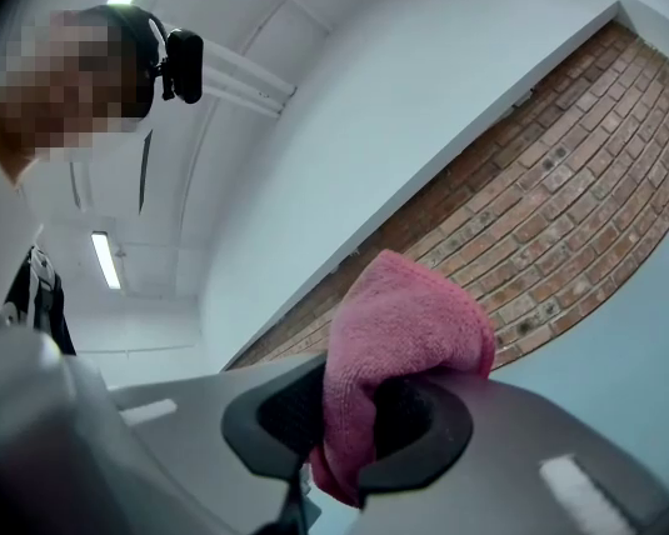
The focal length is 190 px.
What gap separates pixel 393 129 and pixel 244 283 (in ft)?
4.865

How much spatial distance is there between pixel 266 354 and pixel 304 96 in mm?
2064

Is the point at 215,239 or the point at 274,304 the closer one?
the point at 274,304

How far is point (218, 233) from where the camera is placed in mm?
2323

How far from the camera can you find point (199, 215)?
2.245m

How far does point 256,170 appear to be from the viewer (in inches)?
58.55

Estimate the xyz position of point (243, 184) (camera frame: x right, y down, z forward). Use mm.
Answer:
(-928, -823, 1719)

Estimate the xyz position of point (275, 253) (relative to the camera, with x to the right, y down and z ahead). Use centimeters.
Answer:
(-35.9, -8.6, 113.2)

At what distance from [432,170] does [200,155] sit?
221.2cm

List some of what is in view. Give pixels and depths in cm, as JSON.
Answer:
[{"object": "bunched pink cloth", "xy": [398, 345], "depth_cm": 7.7}]

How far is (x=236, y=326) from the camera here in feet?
5.496

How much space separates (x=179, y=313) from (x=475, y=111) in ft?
16.402

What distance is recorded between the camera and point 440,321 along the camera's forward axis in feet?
0.249

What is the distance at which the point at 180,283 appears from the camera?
10.843 ft

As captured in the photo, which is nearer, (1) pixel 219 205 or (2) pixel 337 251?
(2) pixel 337 251

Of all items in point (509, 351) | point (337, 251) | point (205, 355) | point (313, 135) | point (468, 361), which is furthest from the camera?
point (205, 355)

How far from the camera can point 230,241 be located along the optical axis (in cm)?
184.0

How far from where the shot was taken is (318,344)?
1.057m
